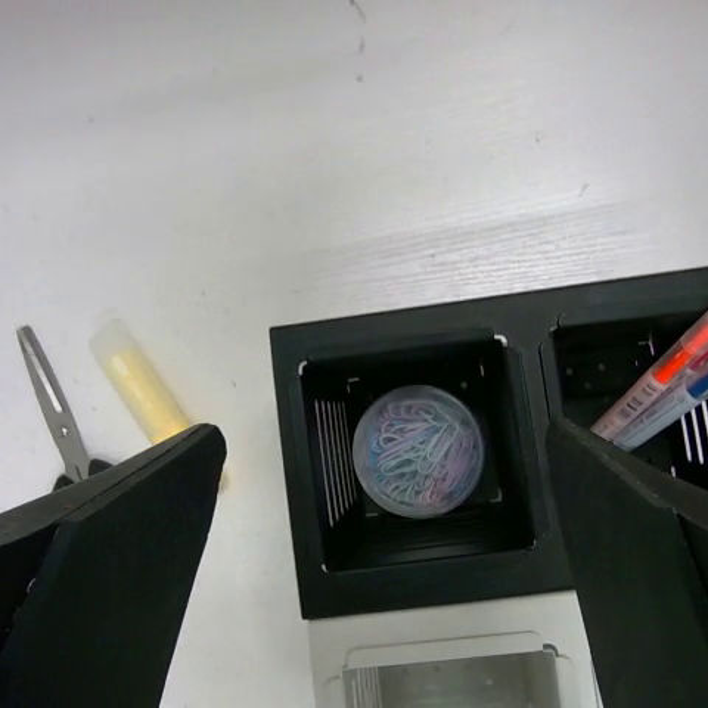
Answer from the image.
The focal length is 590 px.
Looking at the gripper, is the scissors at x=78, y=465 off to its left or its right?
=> Left.
